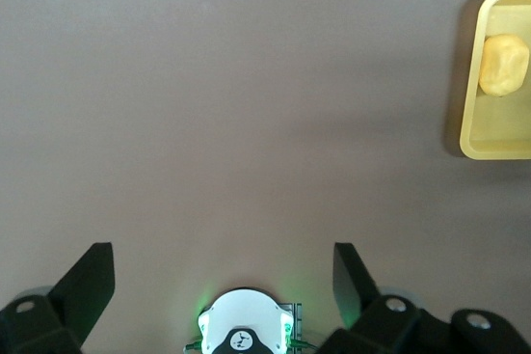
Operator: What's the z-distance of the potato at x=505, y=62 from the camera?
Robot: 0.530 metres
